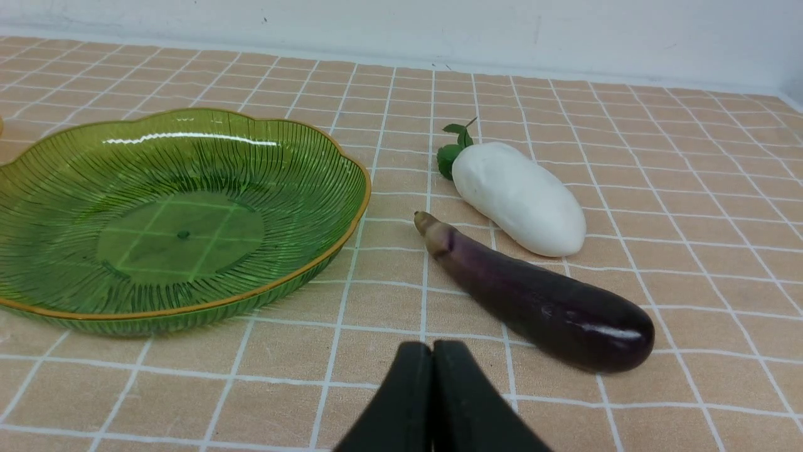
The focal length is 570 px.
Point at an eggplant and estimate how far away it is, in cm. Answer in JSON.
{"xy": [581, 322], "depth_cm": 29.3}
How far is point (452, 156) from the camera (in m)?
0.472
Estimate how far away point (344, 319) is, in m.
0.338
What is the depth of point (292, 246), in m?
0.391
